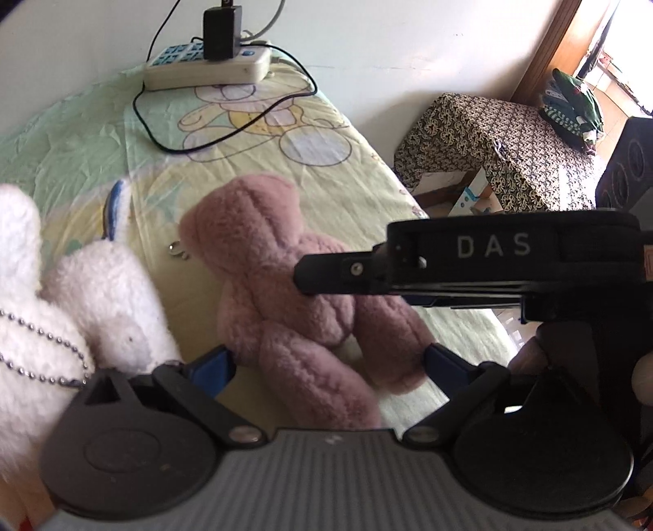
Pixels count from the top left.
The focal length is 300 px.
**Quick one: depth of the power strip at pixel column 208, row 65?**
0.271 m

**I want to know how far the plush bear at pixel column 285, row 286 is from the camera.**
0.135 m

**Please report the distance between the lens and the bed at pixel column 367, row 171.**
0.257 m

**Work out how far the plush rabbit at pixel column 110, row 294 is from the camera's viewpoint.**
0.101 m

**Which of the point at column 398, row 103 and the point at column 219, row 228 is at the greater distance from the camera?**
the point at column 398, row 103

